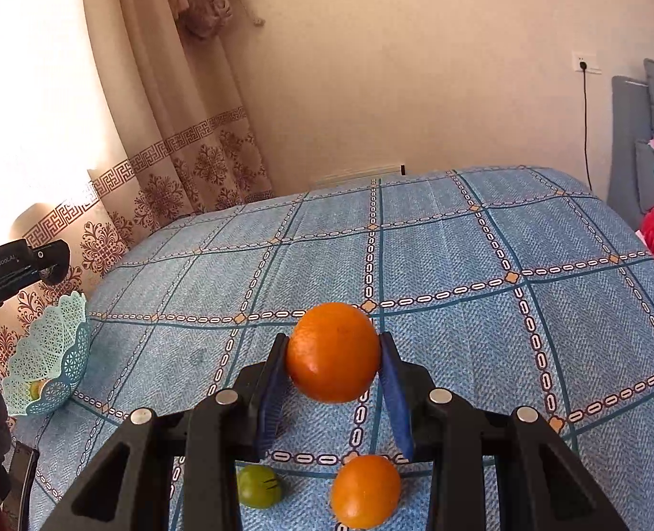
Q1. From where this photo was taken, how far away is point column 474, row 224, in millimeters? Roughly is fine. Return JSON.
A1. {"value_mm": 294}

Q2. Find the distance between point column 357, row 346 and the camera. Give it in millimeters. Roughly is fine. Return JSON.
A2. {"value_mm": 103}

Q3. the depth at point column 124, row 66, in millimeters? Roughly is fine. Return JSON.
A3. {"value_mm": 482}

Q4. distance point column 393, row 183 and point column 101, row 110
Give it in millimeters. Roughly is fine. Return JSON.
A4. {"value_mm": 663}

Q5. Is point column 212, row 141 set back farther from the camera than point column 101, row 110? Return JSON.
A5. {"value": true}

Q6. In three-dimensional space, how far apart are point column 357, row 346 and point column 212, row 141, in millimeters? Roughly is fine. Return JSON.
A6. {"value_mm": 912}

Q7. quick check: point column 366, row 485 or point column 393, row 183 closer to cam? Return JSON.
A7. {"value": "point column 366, row 485"}

